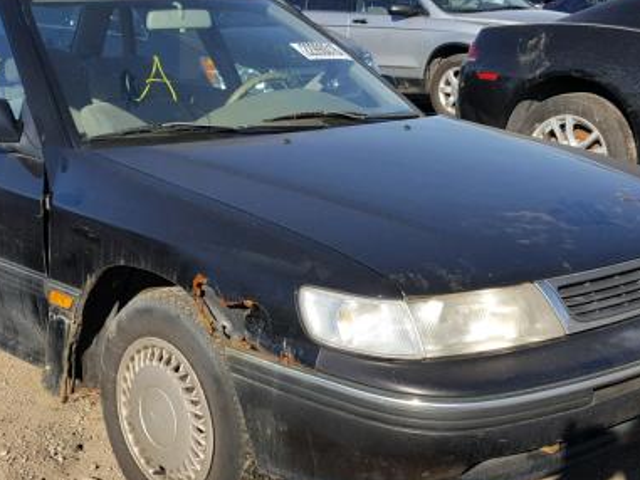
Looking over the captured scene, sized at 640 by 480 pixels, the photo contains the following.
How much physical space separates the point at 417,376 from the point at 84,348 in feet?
4.20

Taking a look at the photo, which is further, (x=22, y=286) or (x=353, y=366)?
(x=22, y=286)

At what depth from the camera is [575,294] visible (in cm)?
268

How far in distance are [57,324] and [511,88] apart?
13.6 ft

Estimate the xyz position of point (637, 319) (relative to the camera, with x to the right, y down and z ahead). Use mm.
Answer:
(846, 213, 2769)

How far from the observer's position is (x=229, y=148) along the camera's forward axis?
10.8 feet

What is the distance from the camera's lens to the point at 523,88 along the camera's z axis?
6536mm

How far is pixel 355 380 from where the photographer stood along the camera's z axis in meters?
2.46

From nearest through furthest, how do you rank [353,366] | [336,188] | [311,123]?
1. [353,366]
2. [336,188]
3. [311,123]

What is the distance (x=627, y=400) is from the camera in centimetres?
268

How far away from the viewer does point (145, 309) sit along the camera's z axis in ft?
9.55

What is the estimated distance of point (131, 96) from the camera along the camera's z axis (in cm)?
347

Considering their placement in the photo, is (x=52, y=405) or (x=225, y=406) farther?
(x=52, y=405)

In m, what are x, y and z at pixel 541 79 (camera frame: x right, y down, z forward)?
(1.39, -1.01, 6.43)

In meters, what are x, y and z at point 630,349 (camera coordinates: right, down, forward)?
(0.80, 0.28, 2.66)

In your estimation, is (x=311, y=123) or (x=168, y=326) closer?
(x=168, y=326)

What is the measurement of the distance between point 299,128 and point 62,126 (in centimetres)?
85

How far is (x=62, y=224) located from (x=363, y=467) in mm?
1270

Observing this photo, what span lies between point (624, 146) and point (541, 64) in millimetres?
786

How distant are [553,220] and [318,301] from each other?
78 cm

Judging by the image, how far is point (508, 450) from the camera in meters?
2.51

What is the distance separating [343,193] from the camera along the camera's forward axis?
2.93 meters

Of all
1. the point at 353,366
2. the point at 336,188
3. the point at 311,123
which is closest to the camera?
the point at 353,366
